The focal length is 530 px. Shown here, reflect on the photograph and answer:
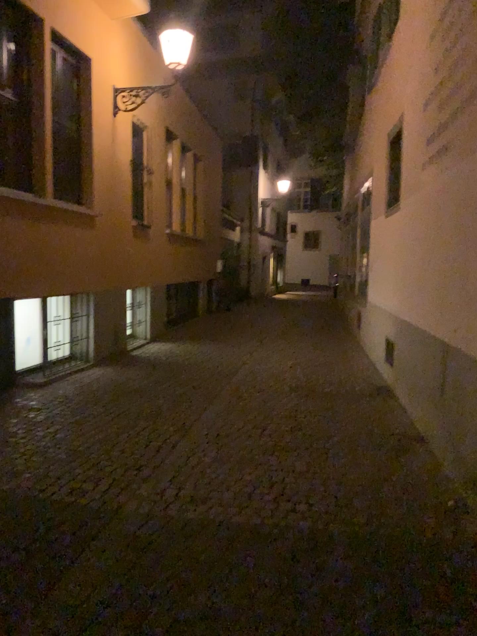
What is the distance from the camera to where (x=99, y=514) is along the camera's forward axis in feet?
10.5

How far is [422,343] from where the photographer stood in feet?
14.5

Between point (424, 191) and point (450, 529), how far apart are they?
2.69 m

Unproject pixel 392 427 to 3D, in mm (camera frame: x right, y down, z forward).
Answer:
(1408, 1056, 4801)

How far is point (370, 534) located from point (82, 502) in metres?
1.78

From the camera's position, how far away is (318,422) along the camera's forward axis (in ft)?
16.4

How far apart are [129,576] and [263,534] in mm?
793

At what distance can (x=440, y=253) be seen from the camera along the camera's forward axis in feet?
13.3

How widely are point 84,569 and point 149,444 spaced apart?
68.1 inches

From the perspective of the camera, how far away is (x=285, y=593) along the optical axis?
96.0 inches

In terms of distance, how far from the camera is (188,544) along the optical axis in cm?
289

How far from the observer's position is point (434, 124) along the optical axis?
4.18 m

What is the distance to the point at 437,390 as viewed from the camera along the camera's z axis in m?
4.04

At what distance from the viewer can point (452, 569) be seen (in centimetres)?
260

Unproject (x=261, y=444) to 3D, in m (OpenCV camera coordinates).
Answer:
(0.19, 1.11, 4.40)

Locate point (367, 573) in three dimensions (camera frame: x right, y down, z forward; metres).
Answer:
(0.64, 1.29, 2.59)

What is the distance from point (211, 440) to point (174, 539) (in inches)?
61.5
